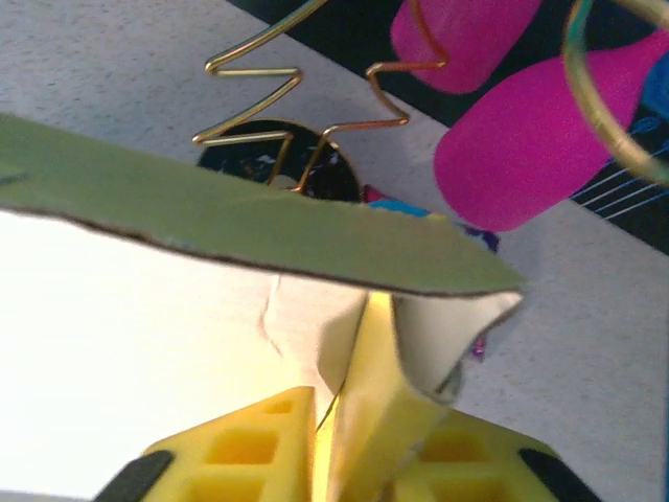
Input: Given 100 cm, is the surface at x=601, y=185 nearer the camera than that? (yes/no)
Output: Yes.
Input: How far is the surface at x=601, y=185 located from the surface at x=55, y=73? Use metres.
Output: 0.571 m
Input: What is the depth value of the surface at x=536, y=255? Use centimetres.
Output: I'd estimate 46.1 cm.
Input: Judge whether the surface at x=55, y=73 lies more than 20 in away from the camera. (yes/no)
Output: No.
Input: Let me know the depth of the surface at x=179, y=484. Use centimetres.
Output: Maybe 5.6 cm.
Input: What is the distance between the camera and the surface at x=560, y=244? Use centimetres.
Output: The depth is 47.7 cm.
